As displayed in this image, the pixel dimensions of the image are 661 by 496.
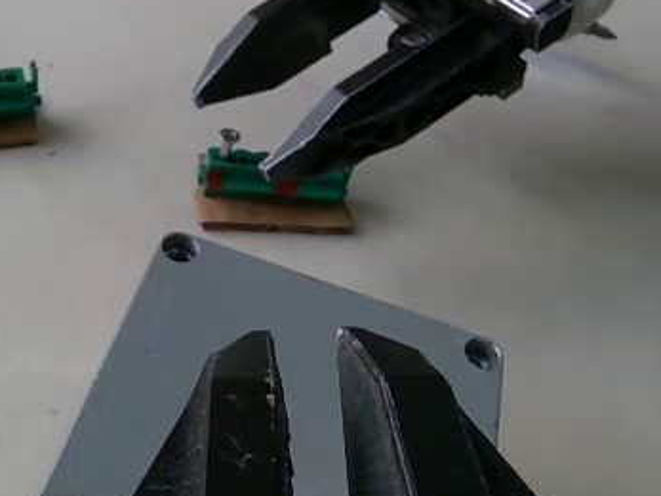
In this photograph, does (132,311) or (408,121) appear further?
(408,121)

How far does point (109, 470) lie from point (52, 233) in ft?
0.363

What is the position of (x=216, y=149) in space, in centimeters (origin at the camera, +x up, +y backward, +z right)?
(3.0, -23.3, -3.6)

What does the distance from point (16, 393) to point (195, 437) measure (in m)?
0.133

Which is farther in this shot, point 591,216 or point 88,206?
point 591,216

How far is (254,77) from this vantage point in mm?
237

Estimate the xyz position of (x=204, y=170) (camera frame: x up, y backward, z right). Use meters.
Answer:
(0.024, -0.232, -0.039)

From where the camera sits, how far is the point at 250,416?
0.235 feet

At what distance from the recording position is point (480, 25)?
22.0cm

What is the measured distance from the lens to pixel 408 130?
0.221 m

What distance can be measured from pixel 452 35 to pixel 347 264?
2.91 inches

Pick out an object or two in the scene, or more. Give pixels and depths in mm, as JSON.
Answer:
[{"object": "lid", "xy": [132, 413], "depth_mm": 136}]

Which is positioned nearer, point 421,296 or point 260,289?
point 260,289

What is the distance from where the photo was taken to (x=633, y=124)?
13.35 inches

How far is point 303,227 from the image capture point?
9.55 inches

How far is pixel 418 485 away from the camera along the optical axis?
6.6 cm

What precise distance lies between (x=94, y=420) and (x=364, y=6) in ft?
0.550

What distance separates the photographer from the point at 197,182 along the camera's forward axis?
0.247 m
